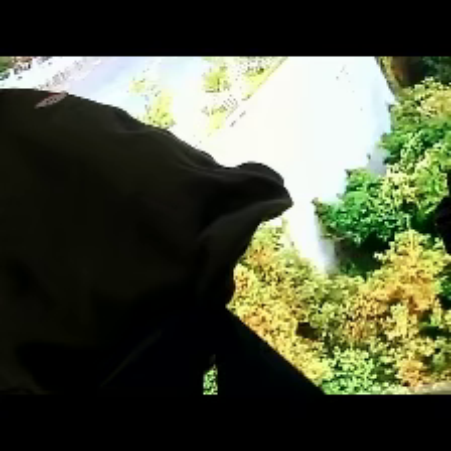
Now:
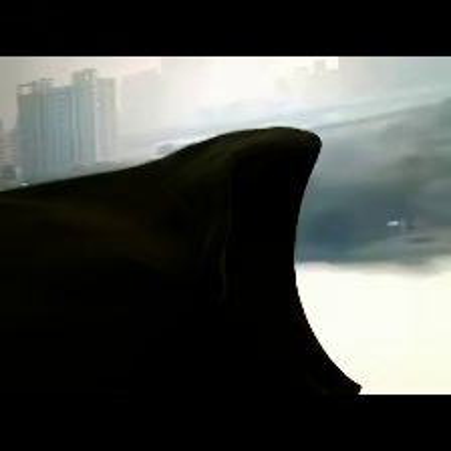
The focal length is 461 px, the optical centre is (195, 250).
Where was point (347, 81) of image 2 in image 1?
out of view
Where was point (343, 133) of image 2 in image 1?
out of view
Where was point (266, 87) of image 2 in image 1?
out of view
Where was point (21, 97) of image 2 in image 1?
out of view
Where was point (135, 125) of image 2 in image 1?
out of view
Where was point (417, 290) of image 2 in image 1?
out of view
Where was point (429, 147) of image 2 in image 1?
out of view
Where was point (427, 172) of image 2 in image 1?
out of view
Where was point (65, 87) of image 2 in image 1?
out of view
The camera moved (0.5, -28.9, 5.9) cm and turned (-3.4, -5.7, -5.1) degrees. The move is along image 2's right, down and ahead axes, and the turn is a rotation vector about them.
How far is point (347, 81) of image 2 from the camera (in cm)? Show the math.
Match in image 1: out of view, so can't triangulate
Depth by eye ≈ 27.6 cm
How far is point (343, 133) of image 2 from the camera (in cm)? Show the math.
Match in image 1: out of view, so can't triangulate
Depth by eye ≈ 27.6 cm
